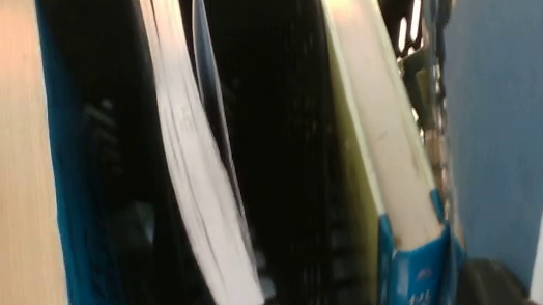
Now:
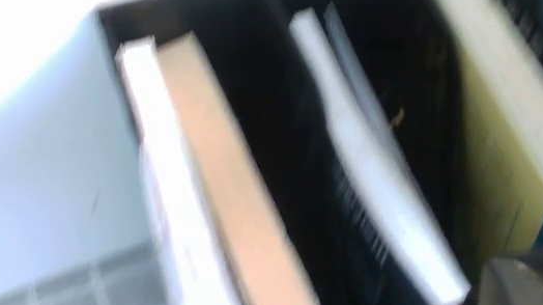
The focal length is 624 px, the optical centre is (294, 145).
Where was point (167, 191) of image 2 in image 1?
out of view
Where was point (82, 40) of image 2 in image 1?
out of view
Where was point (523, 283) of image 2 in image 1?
on the gripper
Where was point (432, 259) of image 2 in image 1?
[231, 258]
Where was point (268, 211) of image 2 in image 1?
[51, 181]
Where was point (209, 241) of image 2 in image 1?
out of view
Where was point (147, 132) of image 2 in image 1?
out of view
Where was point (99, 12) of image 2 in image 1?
out of view
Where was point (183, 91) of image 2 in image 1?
out of view
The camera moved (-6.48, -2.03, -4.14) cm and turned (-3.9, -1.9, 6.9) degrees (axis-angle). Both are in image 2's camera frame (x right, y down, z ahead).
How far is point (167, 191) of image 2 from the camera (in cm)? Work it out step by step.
Match in image 1: out of view, so can't triangulate
Depth ≈ 23.2 cm
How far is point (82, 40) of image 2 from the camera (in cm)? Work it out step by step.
Match in image 1: out of view, so can't triangulate
Depth ≈ 31.4 cm
